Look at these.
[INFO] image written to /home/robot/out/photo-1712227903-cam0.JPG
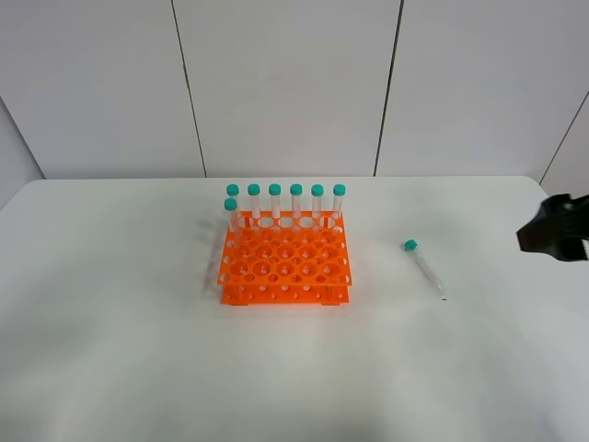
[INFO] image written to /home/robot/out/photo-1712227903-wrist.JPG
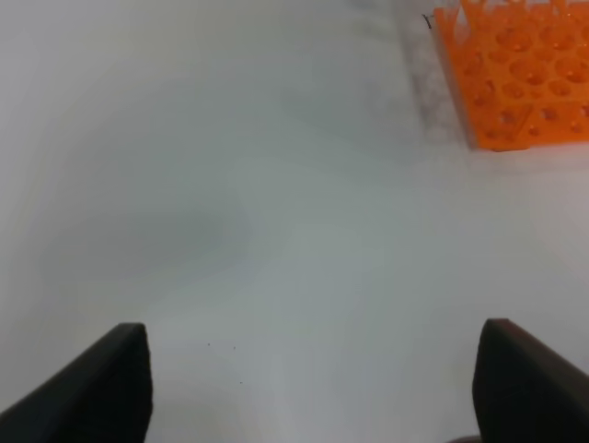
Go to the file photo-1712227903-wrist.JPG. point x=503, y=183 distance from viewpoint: 17 inches
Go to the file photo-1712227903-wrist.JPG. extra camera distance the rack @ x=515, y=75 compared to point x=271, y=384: 4 inches
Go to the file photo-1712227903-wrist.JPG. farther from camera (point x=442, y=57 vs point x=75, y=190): Point x=442, y=57
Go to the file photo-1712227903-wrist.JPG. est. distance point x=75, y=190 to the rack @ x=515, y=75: 14 inches
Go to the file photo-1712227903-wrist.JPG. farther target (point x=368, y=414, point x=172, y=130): Point x=172, y=130
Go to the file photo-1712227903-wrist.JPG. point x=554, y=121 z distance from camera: 18 inches
